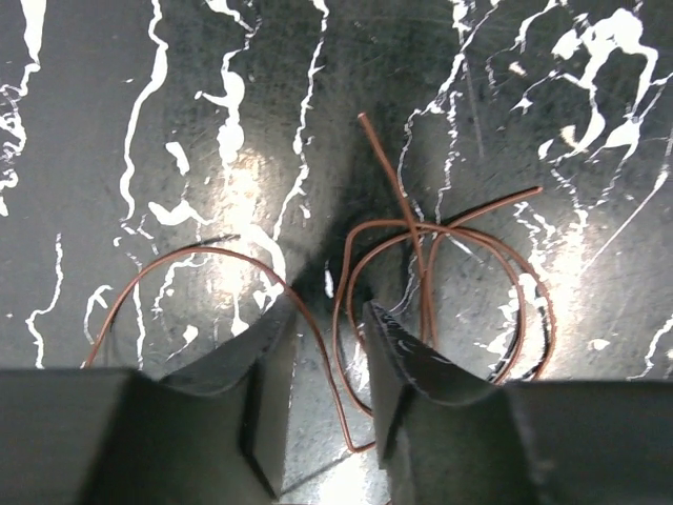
What distance separates pixel column 470, row 225 from the camera? Give it in mm. -> around 141 mm
how far is it pixel column 602, row 197 to pixel column 292, row 25
Give it in mm. -> around 115 mm
Please report the distance between the lens and pixel column 510, row 180. Give it in mm. -> around 136 mm
Find the depth of pixel column 487, row 367. Give it in mm. -> around 156 mm
How far off is pixel column 606, row 134 from whoever took this picture? Give it in mm. -> around 130 mm
Find the distance between pixel column 292, row 25 and the camera. Give it in mm. -> around 128 mm
